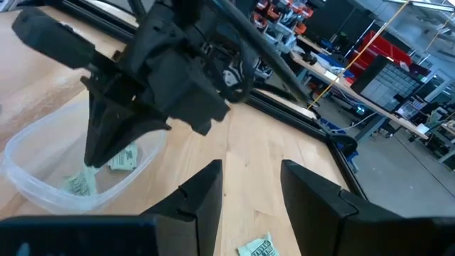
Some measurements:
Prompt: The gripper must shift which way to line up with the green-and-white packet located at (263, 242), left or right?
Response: My answer: right.

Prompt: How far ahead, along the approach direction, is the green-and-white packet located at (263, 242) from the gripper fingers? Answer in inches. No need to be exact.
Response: 5 inches in the pointing direction.

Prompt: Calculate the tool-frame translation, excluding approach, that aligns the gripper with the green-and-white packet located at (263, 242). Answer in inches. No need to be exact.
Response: It's 1 inch to the right and 7 inches down.

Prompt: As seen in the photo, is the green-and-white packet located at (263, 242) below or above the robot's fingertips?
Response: In the photo, the green-and-white packet located at (263, 242) is below the robot's fingertips.

